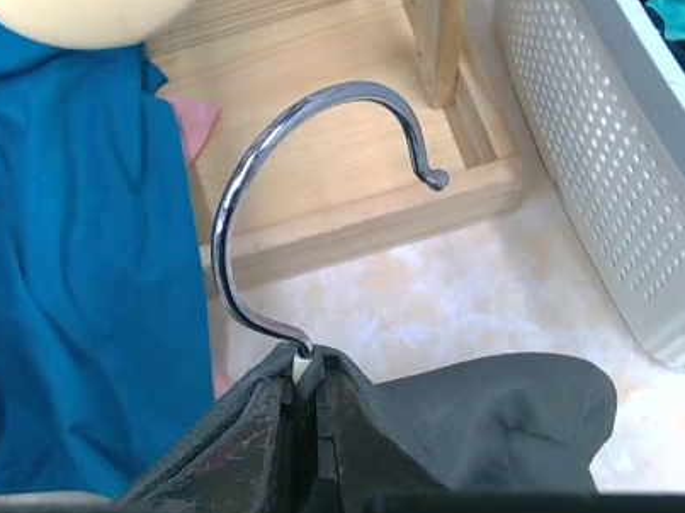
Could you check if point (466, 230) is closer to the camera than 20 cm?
No
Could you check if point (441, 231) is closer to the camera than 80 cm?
Yes
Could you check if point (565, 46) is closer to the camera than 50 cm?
Yes
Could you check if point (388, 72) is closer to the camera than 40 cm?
No
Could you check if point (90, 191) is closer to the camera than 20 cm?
No
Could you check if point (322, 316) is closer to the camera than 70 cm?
Yes
